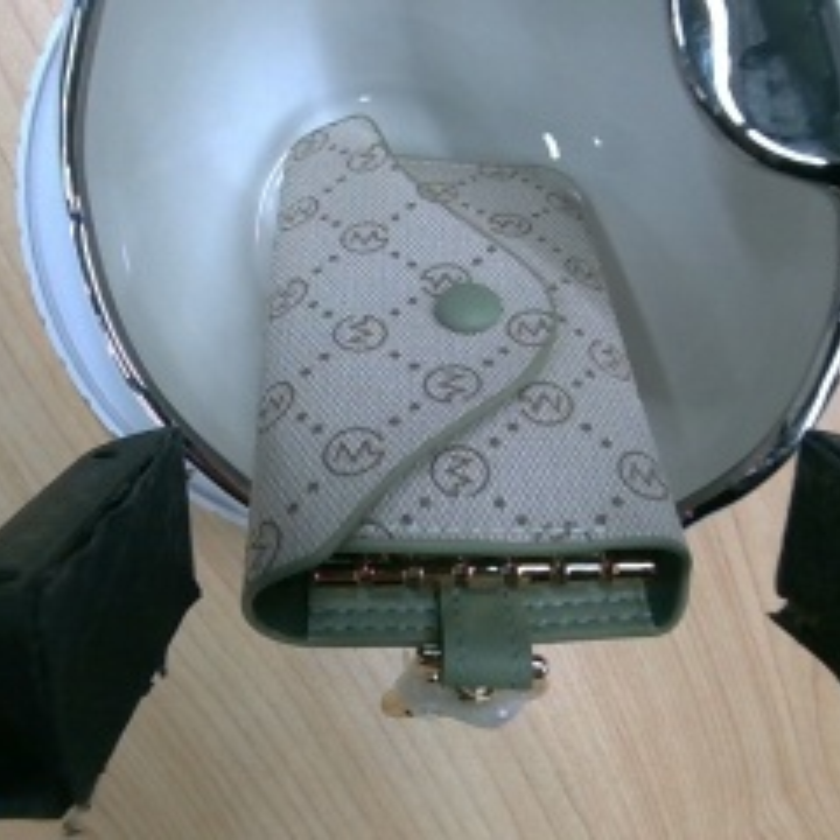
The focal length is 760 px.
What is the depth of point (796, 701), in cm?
25.2
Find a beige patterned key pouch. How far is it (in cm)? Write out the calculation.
Position in the image: (467, 530)
Edge pixels: (263, 389), (647, 421)
Span in pixels = √((647 - 263)² + (421 - 389)²) = 385 px
Physical span ≈ 5.6 cm
Depth = focal length × physical span / span in pixels = 760 × 5.6 / 385 = 11.1 cm
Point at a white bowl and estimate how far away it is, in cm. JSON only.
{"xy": [715, 134], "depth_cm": 9.7}
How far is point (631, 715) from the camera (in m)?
0.236
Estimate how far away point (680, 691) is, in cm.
24.0
